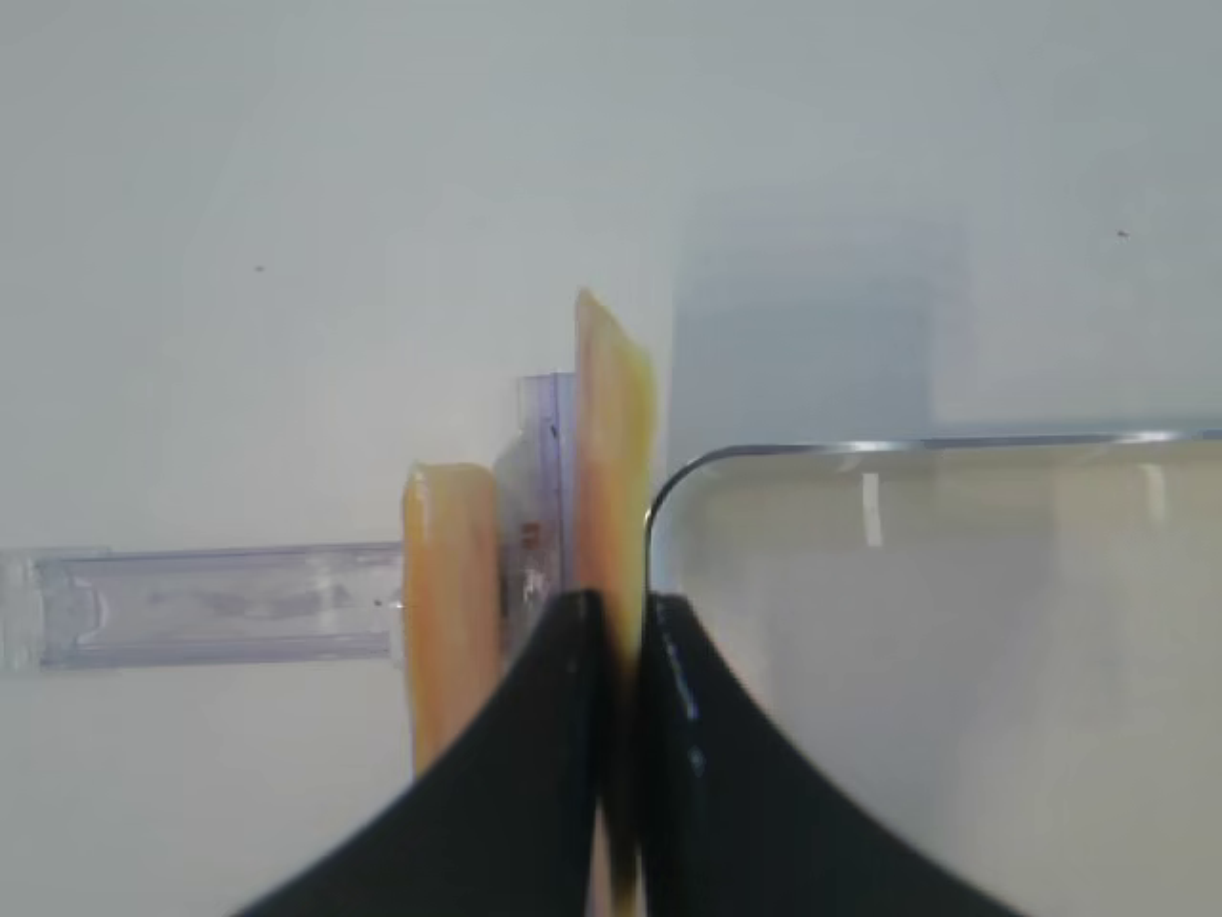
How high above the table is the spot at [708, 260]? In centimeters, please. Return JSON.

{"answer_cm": 0.0}

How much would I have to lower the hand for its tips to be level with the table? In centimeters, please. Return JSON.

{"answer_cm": 16.4}

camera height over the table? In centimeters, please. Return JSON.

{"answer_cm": 28.5}

